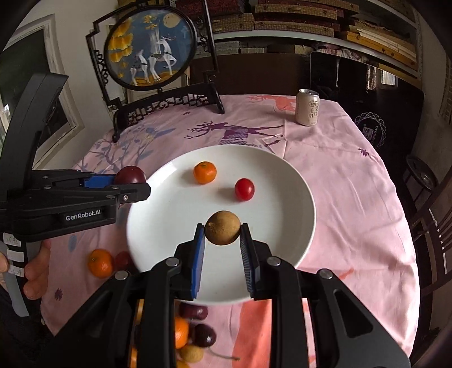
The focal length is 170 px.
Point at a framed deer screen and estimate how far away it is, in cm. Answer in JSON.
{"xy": [150, 47], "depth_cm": 38.1}
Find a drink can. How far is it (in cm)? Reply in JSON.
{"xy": [307, 106], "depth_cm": 37.0}
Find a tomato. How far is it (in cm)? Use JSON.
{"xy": [244, 188], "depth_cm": 24.0}
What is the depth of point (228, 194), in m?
0.267
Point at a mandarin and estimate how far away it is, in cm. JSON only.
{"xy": [204, 172], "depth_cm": 27.1}
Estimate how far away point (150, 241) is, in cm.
21.6
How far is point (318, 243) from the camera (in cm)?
19.2
